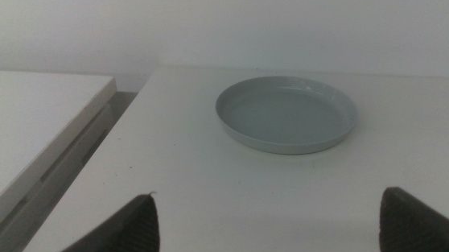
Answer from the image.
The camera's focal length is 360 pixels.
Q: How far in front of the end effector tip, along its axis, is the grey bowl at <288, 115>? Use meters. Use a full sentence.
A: The fingertips would draw even with the grey bowl at <288, 115> after a forward move of 0.353 m.
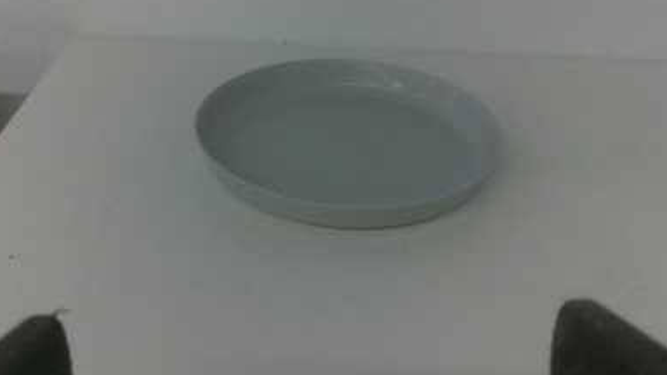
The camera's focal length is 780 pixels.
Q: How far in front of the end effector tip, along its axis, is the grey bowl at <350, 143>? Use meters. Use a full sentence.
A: The fingertips would draw even with the grey bowl at <350, 143> after a forward move of 0.354 m.
